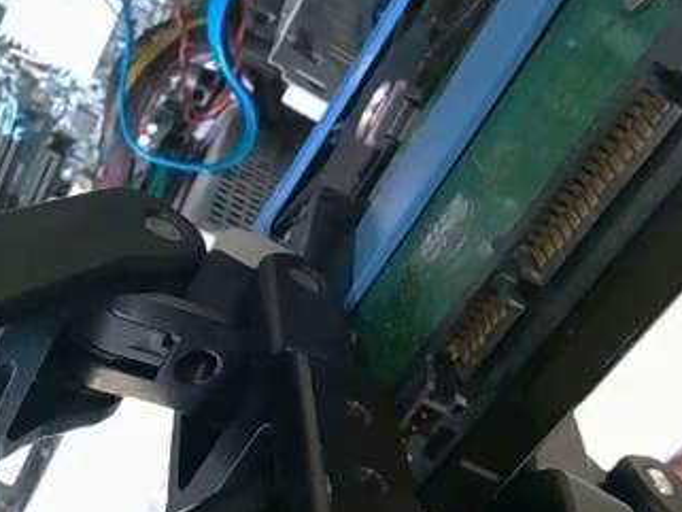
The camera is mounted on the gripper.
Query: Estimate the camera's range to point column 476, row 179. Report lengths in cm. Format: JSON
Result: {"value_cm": 11.7}
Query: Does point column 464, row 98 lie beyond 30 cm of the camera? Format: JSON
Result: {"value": false}
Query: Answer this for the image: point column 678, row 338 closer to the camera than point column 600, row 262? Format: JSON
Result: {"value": false}
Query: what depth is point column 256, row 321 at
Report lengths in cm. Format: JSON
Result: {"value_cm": 10.7}
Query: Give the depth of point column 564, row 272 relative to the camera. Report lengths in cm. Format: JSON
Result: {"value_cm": 9.9}
